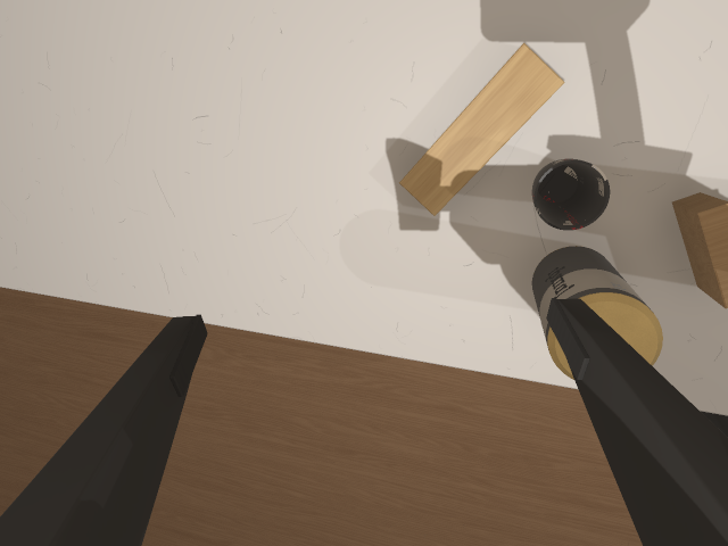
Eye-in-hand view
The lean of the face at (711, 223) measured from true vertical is 90°.
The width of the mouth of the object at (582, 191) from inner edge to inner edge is 1.7 inches.
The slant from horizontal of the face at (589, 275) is 90°.
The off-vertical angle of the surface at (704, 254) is 1°.
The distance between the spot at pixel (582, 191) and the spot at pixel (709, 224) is 3.3 inches.
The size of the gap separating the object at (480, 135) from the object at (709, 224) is 5.0 inches.
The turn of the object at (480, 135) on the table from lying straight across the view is 49°.
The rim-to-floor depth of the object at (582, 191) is 2.7 inches.
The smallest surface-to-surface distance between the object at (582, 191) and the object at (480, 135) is 1.3 inches.
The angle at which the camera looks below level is 66°.
